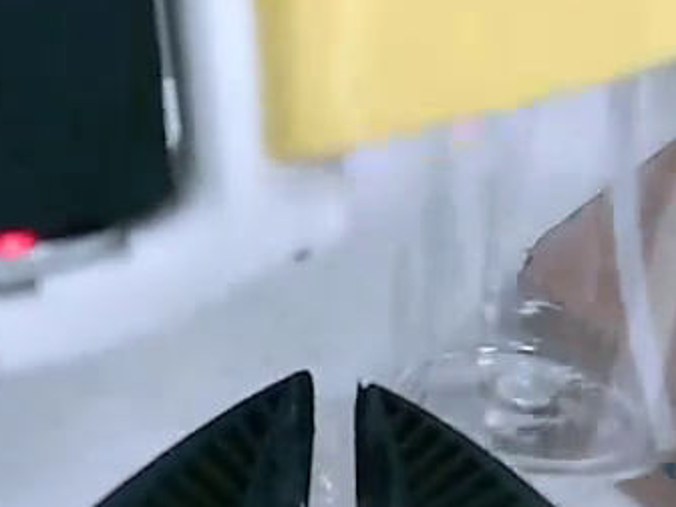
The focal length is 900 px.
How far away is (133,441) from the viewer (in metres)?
0.26

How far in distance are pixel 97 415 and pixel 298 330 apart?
0.209 ft

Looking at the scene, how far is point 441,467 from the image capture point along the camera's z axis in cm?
11.4

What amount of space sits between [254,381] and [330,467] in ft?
0.13

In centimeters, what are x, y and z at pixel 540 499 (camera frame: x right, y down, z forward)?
(2.4, 2.9, 10.5)

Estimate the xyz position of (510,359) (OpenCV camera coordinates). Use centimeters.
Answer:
(4.9, 3.0, 25.6)

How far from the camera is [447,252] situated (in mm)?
293

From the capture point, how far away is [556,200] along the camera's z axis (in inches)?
11.87

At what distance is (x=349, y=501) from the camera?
0.23 m

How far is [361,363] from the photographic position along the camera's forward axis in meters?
0.27

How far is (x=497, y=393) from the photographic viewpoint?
0.814ft

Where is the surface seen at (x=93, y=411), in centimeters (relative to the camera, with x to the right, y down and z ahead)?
(-7.2, 4.7, 27.0)

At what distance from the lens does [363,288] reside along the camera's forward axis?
288mm

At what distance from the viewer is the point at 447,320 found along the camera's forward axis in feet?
0.89
